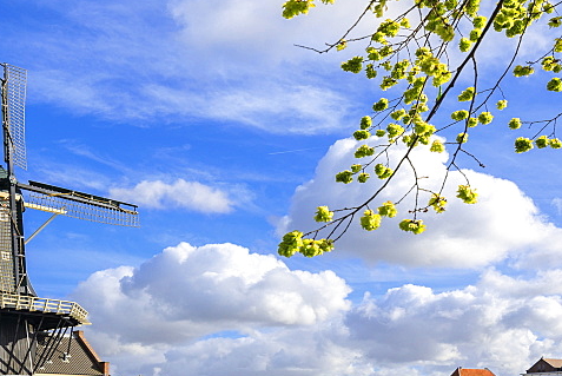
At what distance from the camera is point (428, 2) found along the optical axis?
8898 millimetres

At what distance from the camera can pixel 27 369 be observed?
202ft

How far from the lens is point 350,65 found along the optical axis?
30.9ft

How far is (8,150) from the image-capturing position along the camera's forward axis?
65.5 meters

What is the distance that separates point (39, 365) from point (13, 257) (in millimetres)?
7139

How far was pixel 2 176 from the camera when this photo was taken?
63.3m

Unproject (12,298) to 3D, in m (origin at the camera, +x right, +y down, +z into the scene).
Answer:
(-16.17, 6.67, 58.73)

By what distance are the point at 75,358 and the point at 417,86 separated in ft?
195

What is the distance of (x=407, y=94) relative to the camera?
9514 mm

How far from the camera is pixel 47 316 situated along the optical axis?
200 ft

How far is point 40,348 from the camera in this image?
207 feet

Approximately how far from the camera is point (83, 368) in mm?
65841

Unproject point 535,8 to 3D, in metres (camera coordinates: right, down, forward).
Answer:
(2.41, -1.71, 9.55)

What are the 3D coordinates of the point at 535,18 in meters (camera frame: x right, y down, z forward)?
(2.44, -1.64, 9.67)
